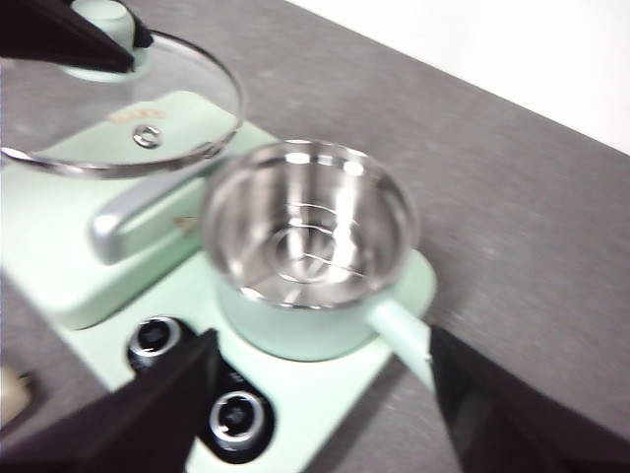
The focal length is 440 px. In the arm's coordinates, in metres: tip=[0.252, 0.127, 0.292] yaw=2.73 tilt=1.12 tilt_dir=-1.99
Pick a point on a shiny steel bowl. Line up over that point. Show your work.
Shiny steel bowl: at (310, 232)
Spot straight below the gripper: below the picture
Gap right in the picture ≈ -0.007 m
Gap up in the picture ≈ 0.199 m
Picture right, in the arm's axes = (cos(yaw), sin(yaw)) = (cos(2.73), sin(2.73)) = (-0.916, 0.400)
Picture up, in the arm's axes = (-sin(yaw), cos(yaw)) = (-0.400, -0.916)
Move = gap right × picture right + gap up × picture up = -0.007 × (-0.916, 0.400) + 0.199 × (-0.400, -0.916) = (-0.073, -0.185) m
Goal = tip + move = (0.252, 0.127) + (-0.073, -0.185) = (0.179, -0.058) m
Distance to move = √((-0.073)² + (-0.185)²) = 0.199 m
Lined up before moving (within 0.02 m)? 0.199 ≥ 0.02, so no
